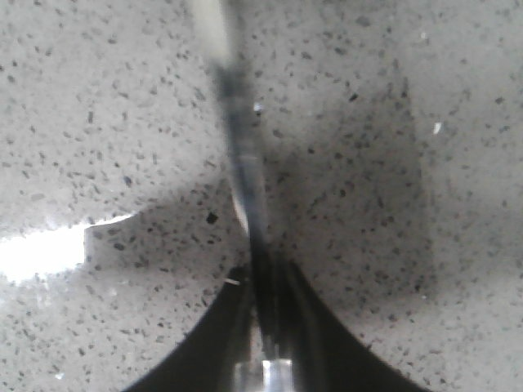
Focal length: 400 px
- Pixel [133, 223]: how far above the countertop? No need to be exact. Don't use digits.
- Zero inches.
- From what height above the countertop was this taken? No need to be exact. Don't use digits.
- Five inches.
